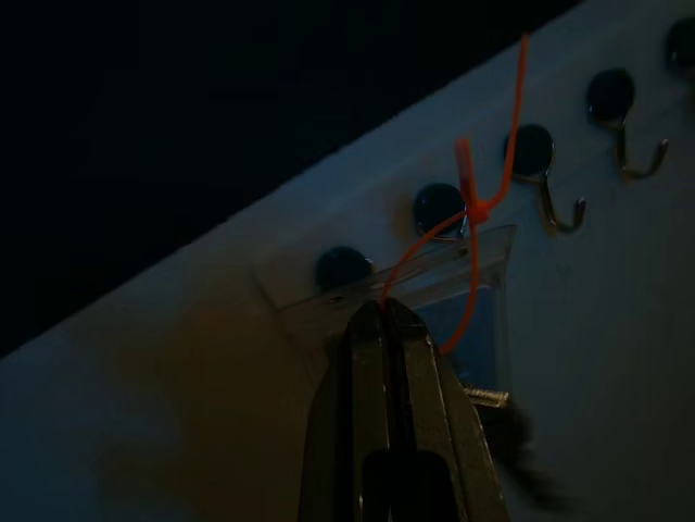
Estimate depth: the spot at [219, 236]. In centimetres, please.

14

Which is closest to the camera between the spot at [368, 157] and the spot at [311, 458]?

spot at [311, 458]

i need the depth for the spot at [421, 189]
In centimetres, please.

15

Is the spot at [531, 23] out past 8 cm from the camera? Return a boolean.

True

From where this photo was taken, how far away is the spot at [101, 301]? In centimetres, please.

14

